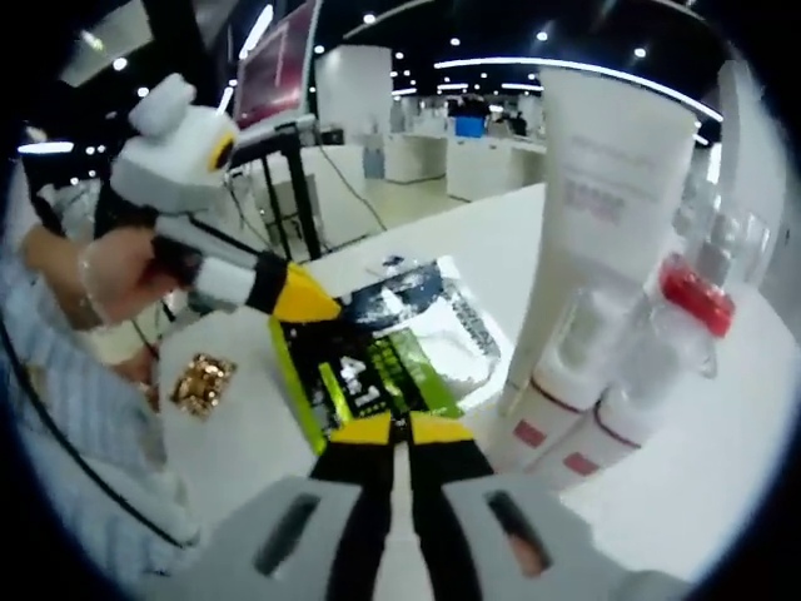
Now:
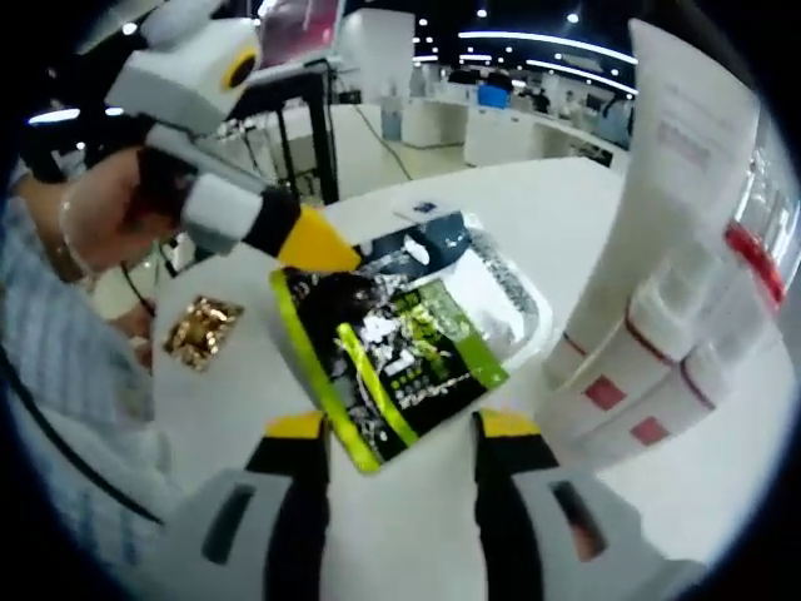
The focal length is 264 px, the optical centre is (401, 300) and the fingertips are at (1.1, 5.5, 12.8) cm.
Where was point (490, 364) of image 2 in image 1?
[447, 402]
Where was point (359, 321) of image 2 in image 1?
[337, 360]
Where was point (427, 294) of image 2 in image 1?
[396, 340]
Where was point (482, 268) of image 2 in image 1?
[451, 315]
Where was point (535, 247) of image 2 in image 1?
[498, 290]
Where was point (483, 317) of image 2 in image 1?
[445, 360]
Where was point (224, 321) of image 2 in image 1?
[221, 376]
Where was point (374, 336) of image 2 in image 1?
[348, 373]
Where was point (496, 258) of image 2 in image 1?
[464, 306]
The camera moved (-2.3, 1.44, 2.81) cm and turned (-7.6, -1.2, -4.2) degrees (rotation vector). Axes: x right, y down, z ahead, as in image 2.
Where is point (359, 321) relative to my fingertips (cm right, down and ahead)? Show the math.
Same point in image 1: (337, 360)
Lens distortion: too large to triangulate
Depth ≈ 13.6 cm
Right of the camera = (x − centre x) × depth ÷ focal length = (359 − 401) × 13.6 ÷ 264 = -2.2 cm
Down from the camera = (y − centre y) × depth ÷ focal length = (321 − 300) × 13.6 ÷ 264 = 1.1 cm
From the fingertips = (right, down, depth) − fingertips = (-2.2, 1.1, 13.6) − (1.1, 5.5, 12.8) = (-3.3, -4.4, 0.8) cm
If I closed now, would that point be between the fingertips? no
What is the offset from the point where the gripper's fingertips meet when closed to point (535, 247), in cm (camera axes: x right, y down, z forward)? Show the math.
Same point in image 1: (498, 290)
Lens distortion: too large to triangulate
Depth ≈ 23.1 cm
Right of the camera ≈ 13.0 cm
Down from the camera ≈ -5.1 cm
From the fingertips = (right, down, depth) − fingertips = (13.0, -5.1, 23.1) − (1.1, 5.5, 12.8) = (11.9, -10.6, 10.3) cm
If I closed now, would that point be between the fingertips? no
